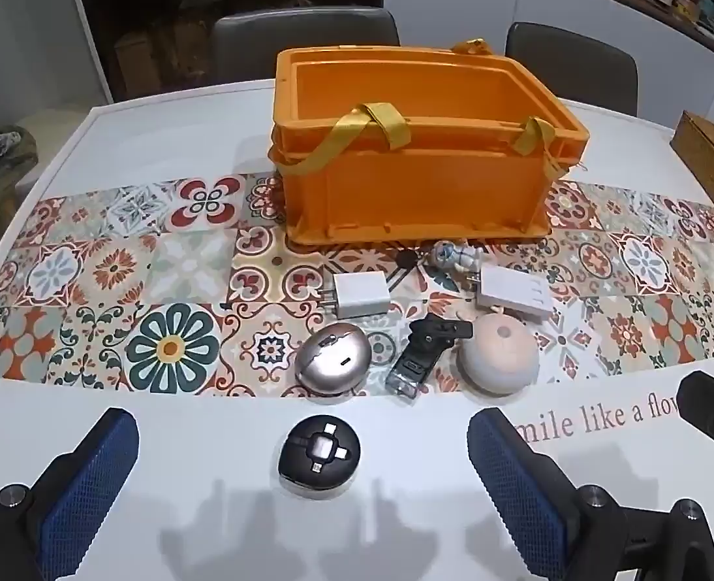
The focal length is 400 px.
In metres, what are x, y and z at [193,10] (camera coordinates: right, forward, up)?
(-0.515, 1.035, 0.961)

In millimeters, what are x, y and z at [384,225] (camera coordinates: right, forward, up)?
(29, 406, 66)

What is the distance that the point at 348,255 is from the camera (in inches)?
15.97

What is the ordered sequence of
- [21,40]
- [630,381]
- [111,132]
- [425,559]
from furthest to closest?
[21,40] > [111,132] > [630,381] > [425,559]

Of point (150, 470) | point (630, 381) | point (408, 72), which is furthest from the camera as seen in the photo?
point (408, 72)

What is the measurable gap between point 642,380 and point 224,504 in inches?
16.05

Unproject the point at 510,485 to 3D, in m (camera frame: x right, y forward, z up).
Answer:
(0.039, 0.086, -0.047)

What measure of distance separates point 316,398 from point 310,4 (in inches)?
46.08

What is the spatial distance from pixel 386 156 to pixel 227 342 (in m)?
0.211

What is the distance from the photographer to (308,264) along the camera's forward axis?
396mm

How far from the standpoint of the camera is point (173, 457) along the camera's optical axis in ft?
0.898

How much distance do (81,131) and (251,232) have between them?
485 mm

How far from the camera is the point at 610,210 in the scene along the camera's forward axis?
48.7 centimetres

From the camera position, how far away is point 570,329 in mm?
365

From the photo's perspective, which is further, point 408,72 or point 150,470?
point 408,72

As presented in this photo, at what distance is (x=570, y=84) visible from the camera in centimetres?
69.7

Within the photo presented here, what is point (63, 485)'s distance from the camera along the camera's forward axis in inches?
2.42

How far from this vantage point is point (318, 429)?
273mm

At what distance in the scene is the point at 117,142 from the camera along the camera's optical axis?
54.2 centimetres

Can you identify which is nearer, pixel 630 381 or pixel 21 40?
pixel 630 381

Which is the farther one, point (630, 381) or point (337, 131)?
point (630, 381)

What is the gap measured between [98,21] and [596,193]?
133.6cm

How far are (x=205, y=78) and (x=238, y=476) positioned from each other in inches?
49.87
